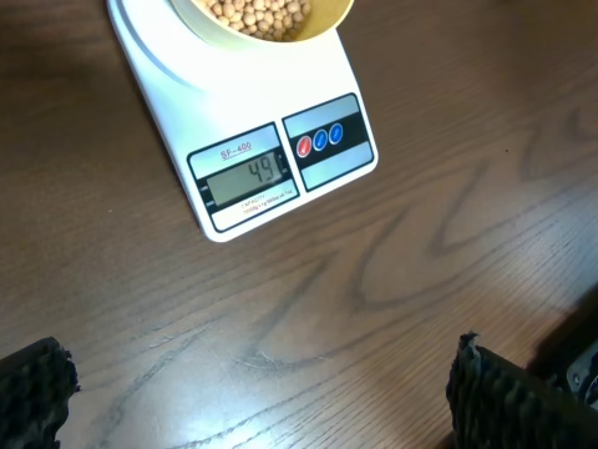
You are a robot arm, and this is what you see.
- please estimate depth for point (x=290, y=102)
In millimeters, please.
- I'd estimate 284 mm.
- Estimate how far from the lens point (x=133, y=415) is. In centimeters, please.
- 24.8 cm.
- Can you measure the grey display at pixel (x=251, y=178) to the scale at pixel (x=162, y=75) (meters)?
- About 0.086 m, straight-line.
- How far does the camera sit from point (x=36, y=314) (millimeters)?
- It's about 226 mm away.
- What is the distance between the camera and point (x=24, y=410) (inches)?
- Roughly 3.0 in from the viewpoint.
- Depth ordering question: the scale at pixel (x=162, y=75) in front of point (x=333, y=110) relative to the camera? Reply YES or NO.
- YES
